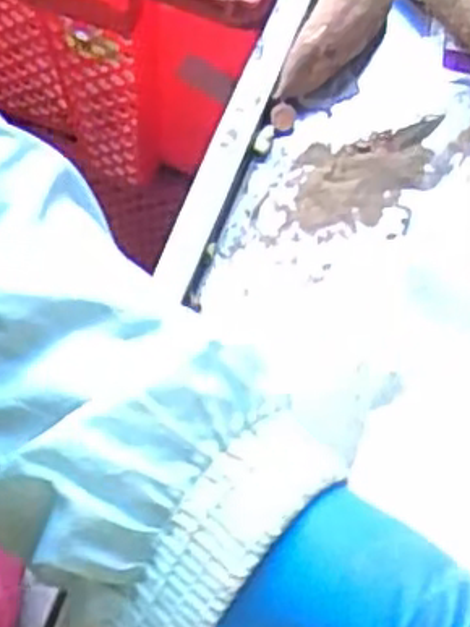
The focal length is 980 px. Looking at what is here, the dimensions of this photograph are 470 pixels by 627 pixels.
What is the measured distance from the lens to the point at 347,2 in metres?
0.59

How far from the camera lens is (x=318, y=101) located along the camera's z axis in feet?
1.96

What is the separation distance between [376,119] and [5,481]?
1.336 feet

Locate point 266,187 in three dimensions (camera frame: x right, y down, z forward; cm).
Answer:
(1.8, -7.4, 56.7)

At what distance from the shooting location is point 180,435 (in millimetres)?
229

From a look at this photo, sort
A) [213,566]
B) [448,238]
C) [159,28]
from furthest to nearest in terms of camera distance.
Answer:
1. [159,28]
2. [448,238]
3. [213,566]

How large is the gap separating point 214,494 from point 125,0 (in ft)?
1.62

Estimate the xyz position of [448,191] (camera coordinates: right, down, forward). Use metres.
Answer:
(0.122, -0.070, 0.557)

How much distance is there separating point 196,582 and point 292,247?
0.34 metres

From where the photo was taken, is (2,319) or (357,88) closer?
(2,319)

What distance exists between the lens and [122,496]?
8.95 inches

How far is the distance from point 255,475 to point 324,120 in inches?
15.80

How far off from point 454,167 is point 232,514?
0.39m

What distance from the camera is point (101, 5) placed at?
26.38 inches

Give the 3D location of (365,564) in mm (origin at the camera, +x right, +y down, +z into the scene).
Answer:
(29, 55, 218)

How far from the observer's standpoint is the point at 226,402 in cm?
23.2

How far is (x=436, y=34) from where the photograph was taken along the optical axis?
62.1 cm

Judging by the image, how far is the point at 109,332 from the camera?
0.25 metres

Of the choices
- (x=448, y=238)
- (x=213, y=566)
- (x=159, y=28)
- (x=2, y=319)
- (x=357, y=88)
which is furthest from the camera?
(x=159, y=28)

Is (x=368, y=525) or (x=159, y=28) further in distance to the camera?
(x=159, y=28)

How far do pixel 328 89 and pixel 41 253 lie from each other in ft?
1.22

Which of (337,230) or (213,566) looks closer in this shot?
(213,566)

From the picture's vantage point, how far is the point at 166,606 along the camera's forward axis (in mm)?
227
